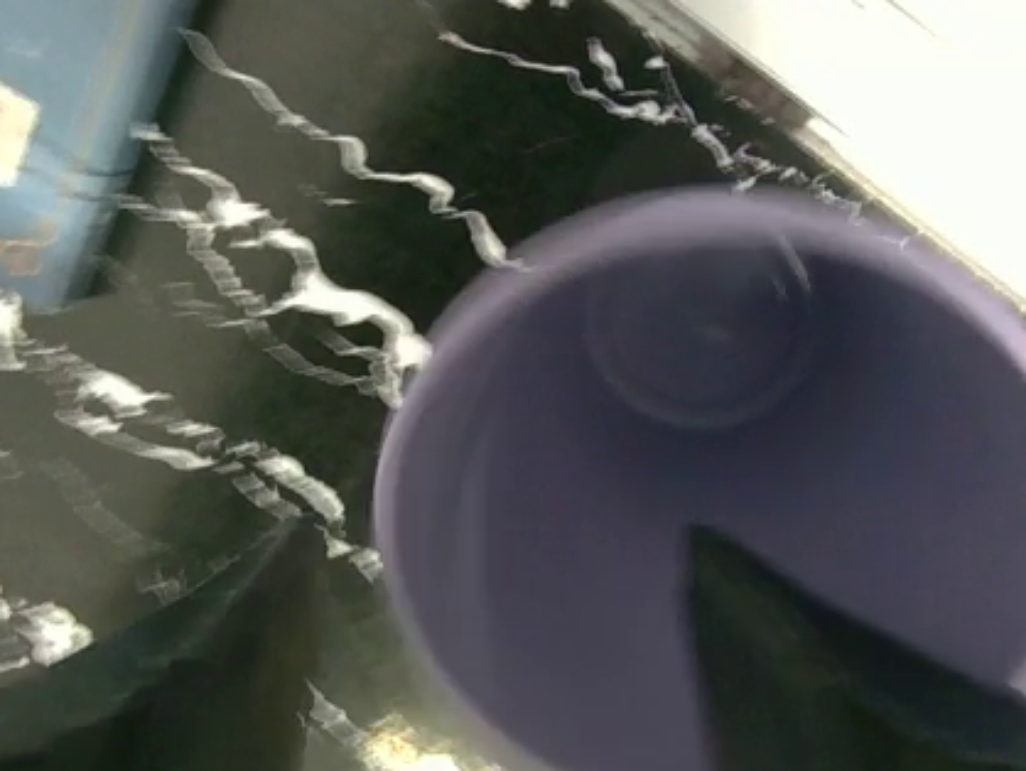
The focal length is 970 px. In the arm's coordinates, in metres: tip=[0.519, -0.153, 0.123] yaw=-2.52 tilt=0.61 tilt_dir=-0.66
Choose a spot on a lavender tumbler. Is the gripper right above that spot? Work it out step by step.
Lavender tumbler: at (754, 369)
Going straight down, the gripper lands at: (586, 383)
Offset right in the picture ≈ 0.042 m
Offset up in the picture ≈ 0.008 m
Picture right, in the arm's axes = (cos(yaw), sin(yaw)) = (cos(-2.52), sin(-2.52)) = (-0.813, -0.582)
Picture up, in the arm's axes = (-sin(yaw), cos(yaw)) = (0.582, -0.813)
Move = offset right × picture right + offset up × picture up = 0.042 × (-0.813, -0.582) + 0.008 × (0.582, -0.813) = (-0.029, -0.031) m
Target = tip + move = (0.519, -0.153) + (-0.029, -0.031) = (0.490, -0.184) m
Distance to move = √((-0.029)² + (-0.031)²) = 0.042 m
Lined up (within 0.02 m)? 0.042 ≥ 0.02, so no
